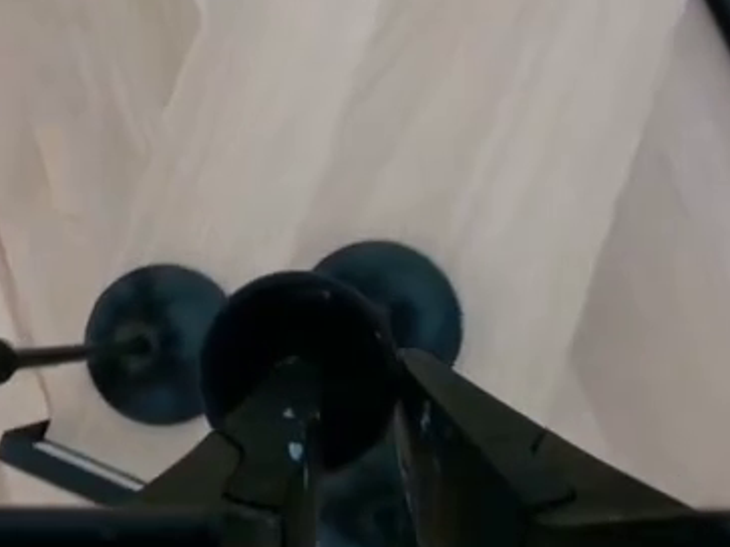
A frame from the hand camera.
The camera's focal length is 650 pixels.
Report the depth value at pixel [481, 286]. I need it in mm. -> In this image, the depth of pixel [481, 286] is roughly 274 mm.
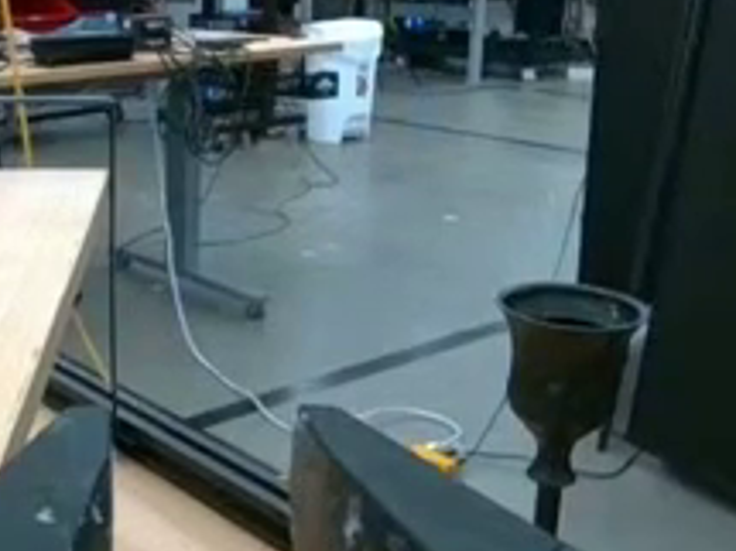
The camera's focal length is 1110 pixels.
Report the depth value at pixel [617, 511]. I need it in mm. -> In this image, the depth of pixel [617, 511] is roughly 2336 mm.
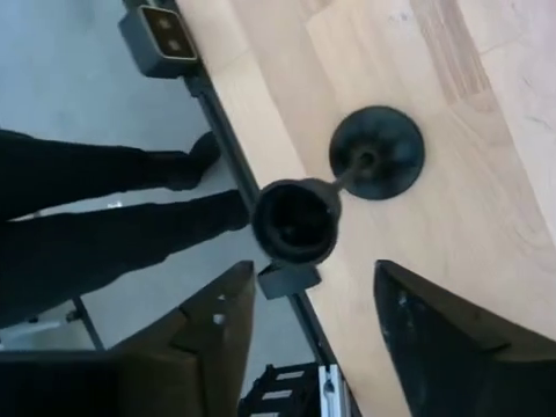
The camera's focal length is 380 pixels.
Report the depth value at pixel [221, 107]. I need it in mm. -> In this image, the depth of pixel [221, 107] is roughly 326 mm.
